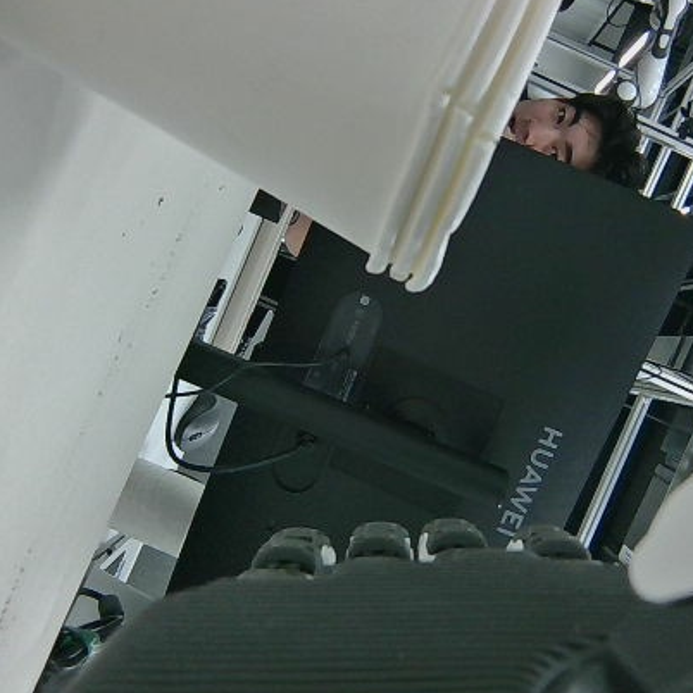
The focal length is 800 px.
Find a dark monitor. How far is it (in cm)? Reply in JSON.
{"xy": [511, 361], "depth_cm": 70.3}
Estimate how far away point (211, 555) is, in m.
0.760
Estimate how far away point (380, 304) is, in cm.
71.3
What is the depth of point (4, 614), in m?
0.399
